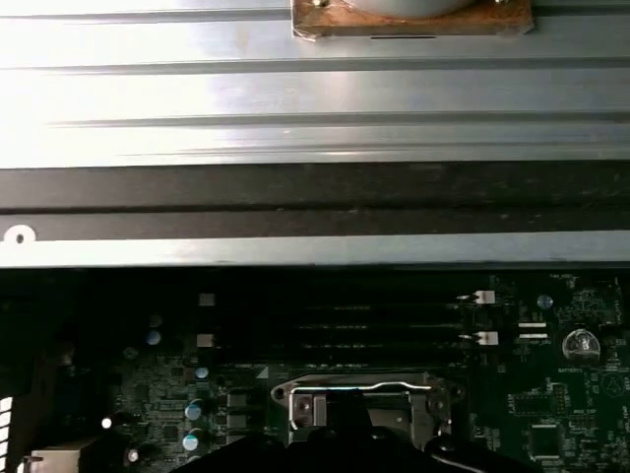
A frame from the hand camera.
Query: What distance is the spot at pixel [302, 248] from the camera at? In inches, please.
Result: Around 2.7 inches.
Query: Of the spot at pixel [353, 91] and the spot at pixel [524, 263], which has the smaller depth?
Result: The spot at pixel [524, 263].
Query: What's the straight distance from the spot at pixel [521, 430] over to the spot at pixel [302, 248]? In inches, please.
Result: Around 7.9 inches.
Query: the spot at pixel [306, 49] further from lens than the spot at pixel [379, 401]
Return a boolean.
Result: True
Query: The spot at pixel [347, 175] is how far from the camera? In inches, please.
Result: Around 2.8 inches.
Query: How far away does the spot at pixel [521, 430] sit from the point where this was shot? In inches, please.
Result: Around 8.0 inches.
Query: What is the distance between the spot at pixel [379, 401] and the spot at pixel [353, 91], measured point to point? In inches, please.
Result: Around 7.5 inches.
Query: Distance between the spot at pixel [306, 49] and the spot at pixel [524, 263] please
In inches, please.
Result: Around 9.3 inches.
